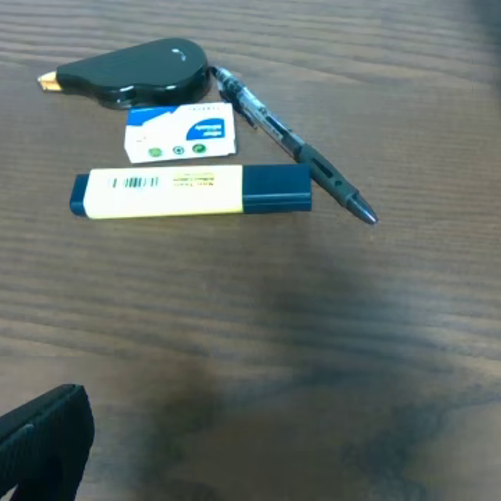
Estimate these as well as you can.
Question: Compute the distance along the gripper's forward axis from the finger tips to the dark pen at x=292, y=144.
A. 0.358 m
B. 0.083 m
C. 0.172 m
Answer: C. 0.172 m

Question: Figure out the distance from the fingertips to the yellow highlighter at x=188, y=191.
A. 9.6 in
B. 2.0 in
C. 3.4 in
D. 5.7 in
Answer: D. 5.7 in

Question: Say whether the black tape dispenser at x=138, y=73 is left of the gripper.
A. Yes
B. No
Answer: A. Yes

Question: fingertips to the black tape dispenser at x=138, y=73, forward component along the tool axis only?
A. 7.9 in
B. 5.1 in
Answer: A. 7.9 in

